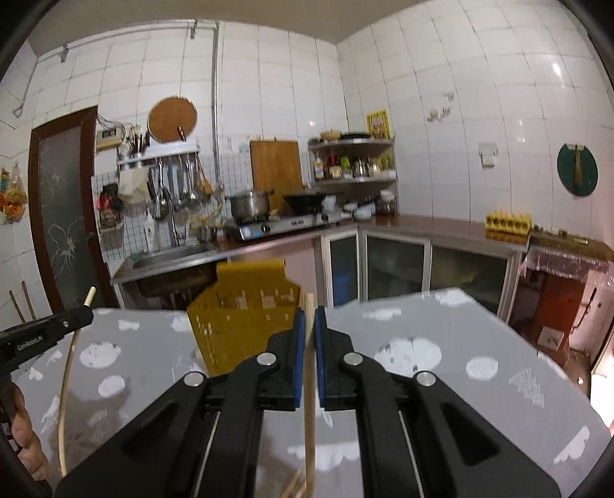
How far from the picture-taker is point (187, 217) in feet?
4.716

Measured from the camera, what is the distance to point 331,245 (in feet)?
4.908

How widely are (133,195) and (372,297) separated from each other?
1754 millimetres

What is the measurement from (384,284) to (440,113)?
1362mm

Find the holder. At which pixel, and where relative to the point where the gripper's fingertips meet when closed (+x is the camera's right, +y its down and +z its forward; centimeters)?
[238,321], offset (-8.7, 5.0, 14.5)

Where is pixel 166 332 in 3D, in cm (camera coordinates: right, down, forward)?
(-30.6, 17.4, 42.4)

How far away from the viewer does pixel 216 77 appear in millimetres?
1345

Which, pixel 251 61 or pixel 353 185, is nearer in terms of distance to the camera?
pixel 251 61

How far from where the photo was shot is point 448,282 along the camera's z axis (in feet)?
3.770

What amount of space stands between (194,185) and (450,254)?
162.9 centimetres

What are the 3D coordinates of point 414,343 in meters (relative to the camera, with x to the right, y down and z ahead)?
(0.180, 0.155, 0.350)

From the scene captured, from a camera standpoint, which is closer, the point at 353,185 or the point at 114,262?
the point at 114,262

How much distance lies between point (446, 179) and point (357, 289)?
1.077 meters

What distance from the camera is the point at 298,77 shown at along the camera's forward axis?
1.745 m

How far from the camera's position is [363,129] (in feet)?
6.594

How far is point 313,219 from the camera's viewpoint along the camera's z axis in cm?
146.5

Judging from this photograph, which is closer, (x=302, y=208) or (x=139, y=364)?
(x=139, y=364)

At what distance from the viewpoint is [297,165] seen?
6.139 feet
